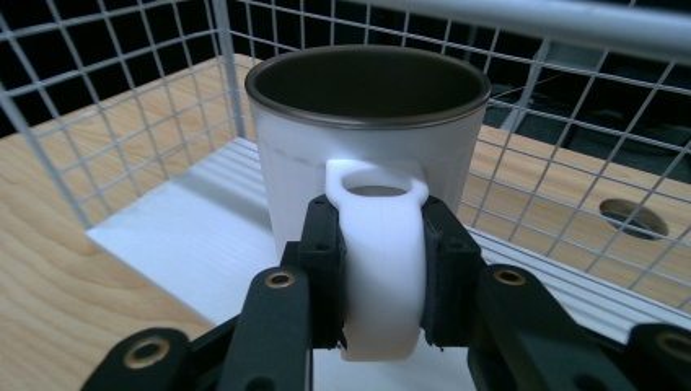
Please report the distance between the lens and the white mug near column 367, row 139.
0.086 m.
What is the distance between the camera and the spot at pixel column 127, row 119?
0.391 m.
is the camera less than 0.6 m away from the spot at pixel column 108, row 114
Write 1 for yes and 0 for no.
1
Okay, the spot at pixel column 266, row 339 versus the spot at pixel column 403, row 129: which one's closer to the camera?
The spot at pixel column 266, row 339.
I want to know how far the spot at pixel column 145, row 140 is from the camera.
0.357 m.
